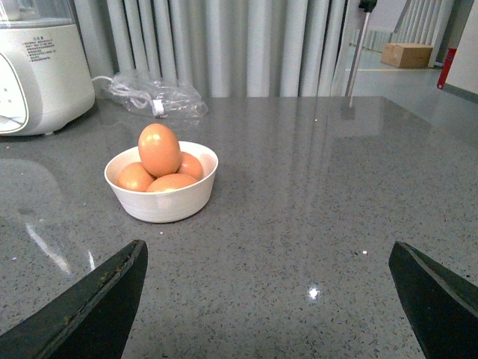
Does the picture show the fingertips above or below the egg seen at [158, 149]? Below
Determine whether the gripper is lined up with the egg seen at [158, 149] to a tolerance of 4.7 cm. No
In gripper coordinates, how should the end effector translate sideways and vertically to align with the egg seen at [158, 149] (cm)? Left 9.0 cm and down 5.2 cm
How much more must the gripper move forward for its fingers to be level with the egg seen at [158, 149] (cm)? ~20.1 cm
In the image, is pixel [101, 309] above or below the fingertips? Below
